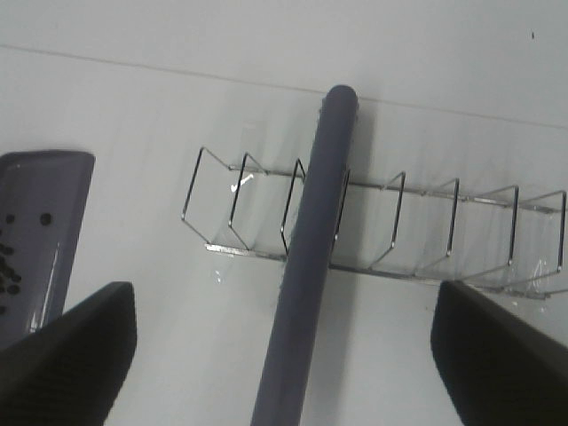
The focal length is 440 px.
(1) left or right to line up w/ the brush handle near x=311, y=267?
Solution: right
(2) What distance along the pointing axis separates the jaws from the brush handle near x=311, y=267? In cm, please.
Solution: 17.7cm
